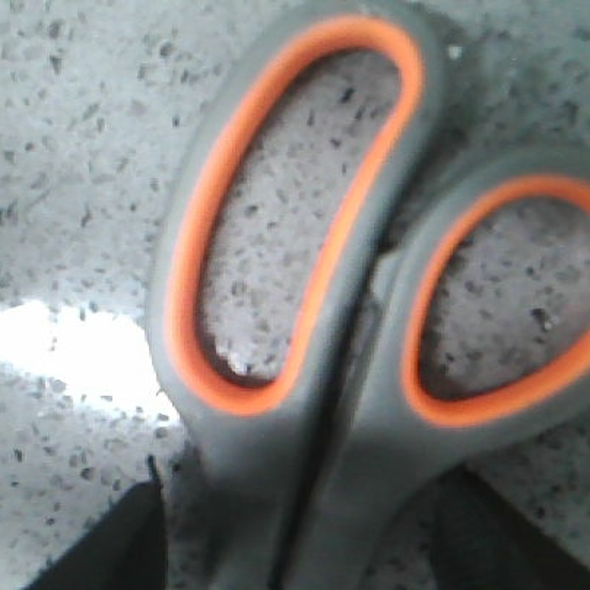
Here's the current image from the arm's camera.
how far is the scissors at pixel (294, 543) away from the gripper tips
approximately 0.6 cm
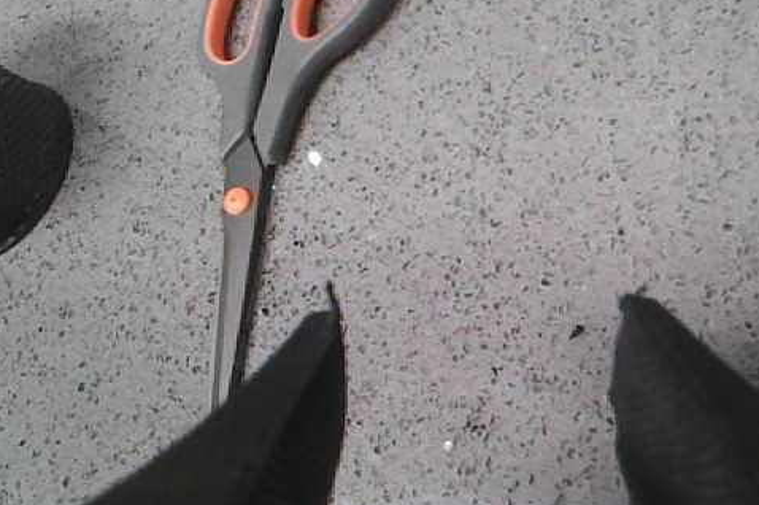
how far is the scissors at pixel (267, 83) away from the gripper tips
approximately 19.5 cm
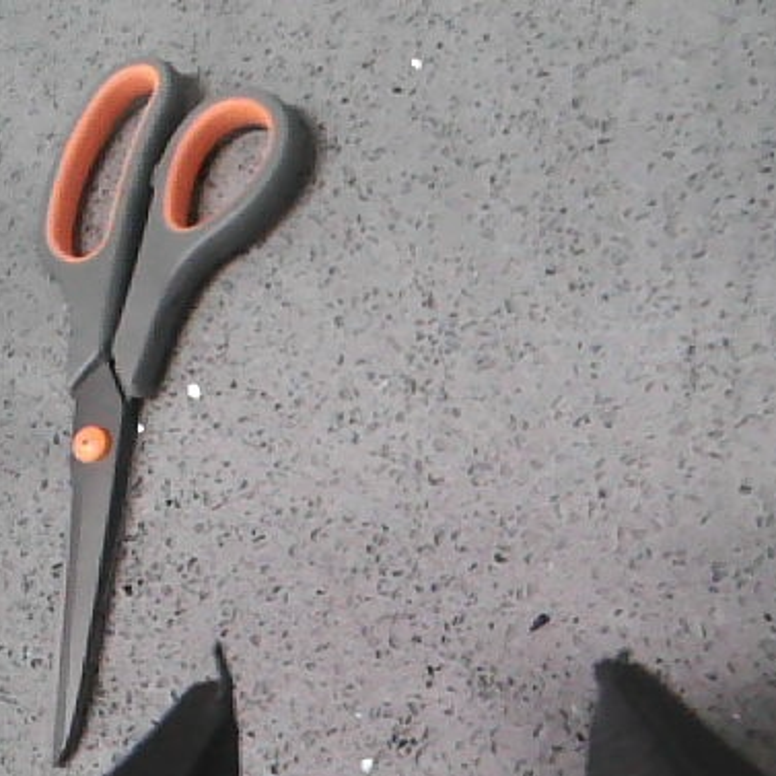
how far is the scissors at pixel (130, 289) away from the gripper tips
approximately 19.4 cm
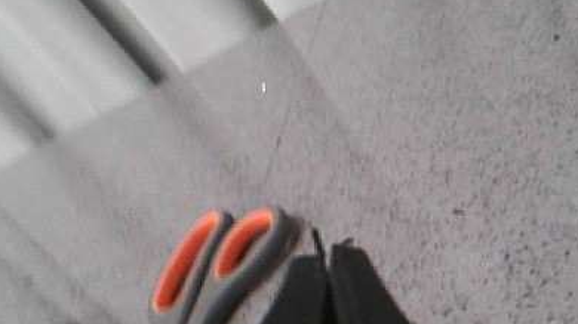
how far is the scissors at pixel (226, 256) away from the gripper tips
approximately 25.2 cm
